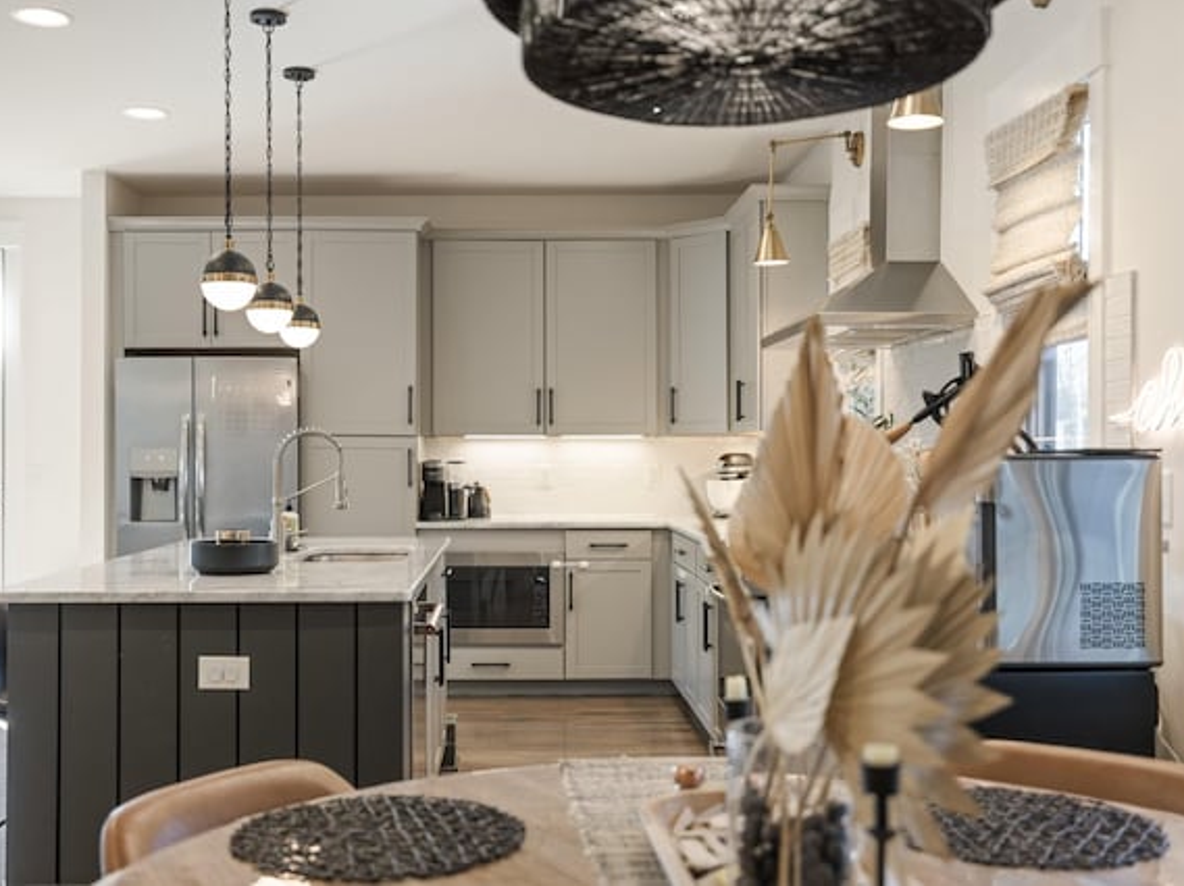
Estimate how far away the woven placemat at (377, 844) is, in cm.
148.6
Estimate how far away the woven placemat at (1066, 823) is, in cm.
146.7
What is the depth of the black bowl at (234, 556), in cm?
352.3
